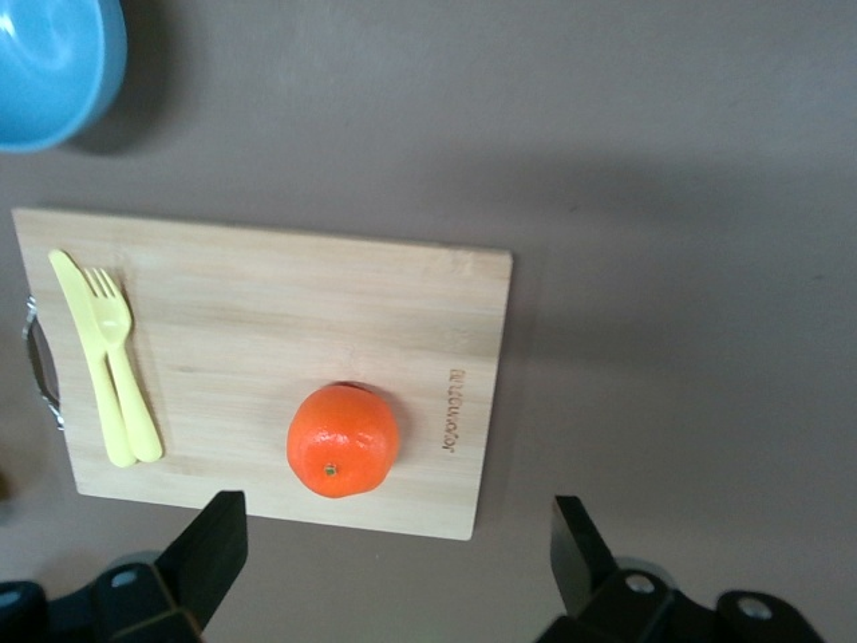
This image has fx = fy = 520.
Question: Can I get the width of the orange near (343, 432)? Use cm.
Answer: Around 7.2 cm across.

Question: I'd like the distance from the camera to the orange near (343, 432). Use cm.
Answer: I'd estimate 33.1 cm.

